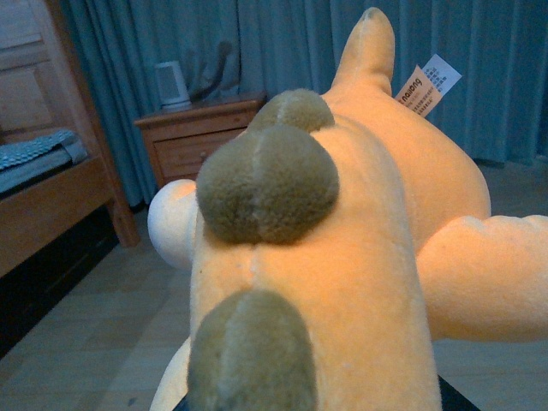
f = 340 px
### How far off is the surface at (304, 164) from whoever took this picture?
61 millimeters

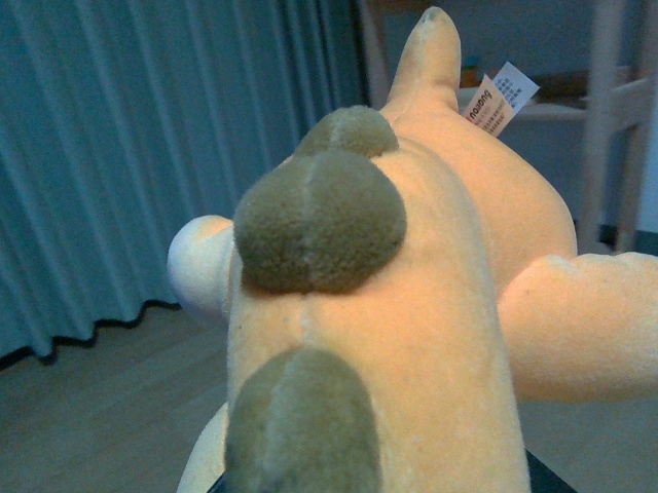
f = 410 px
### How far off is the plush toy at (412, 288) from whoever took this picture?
68 millimeters

